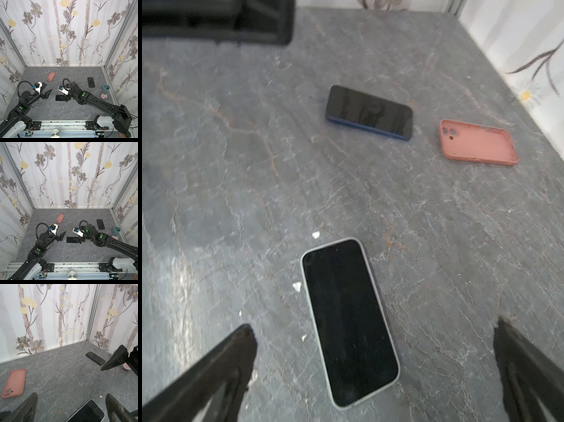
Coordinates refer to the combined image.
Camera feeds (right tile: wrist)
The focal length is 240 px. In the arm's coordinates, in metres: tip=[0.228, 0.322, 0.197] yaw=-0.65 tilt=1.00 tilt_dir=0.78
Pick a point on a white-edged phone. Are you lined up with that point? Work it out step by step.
White-edged phone: at (347, 292)
Where the gripper would land if lowered vertically: (332, 345)
Offset right in the image ≈ 0.014 m
Offset up in the image ≈ 0.049 m
Image right, in the arm's axes = (cos(yaw), sin(yaw)) = (cos(-0.65), sin(-0.65)) = (0.796, -0.605)
Image up, in the arm's axes = (-sin(yaw), cos(yaw)) = (0.605, 0.796)
Move = offset right × image right + offset up × image up = 0.014 × (0.796, -0.605) + 0.049 × (0.605, 0.796) = (0.041, 0.031) m
New position = tip + move = (0.228, 0.322) + (0.041, 0.031) = (0.269, 0.353) m
Distance to move = √(0.041² + 0.031²) = 0.051 m
Lined up (within 0.02 m)? 0.051 ≥ 0.02, so no
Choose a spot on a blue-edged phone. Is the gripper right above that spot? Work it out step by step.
Blue-edged phone: at (369, 113)
Where the gripper would land if lowered vertically: (332, 345)
Offset right in the image ≈ 0.038 m
Offset up in the image ≈ 0.317 m
Image right, in the arm's axes = (cos(yaw), sin(yaw)) = (cos(-0.65), sin(-0.65)) = (0.796, -0.605)
Image up, in the arm's axes = (-sin(yaw), cos(yaw)) = (0.605, 0.796)
Move = offset right × image right + offset up × image up = 0.038 × (0.796, -0.605) + 0.317 × (0.605, 0.796) = (0.222, 0.229) m
New position = tip + move = (0.228, 0.322) + (0.222, 0.229) = (0.450, 0.551) m
Distance to move = √(0.222² + 0.229²) = 0.319 m
Lined up (within 0.02 m)? 0.319 ≥ 0.02, so no
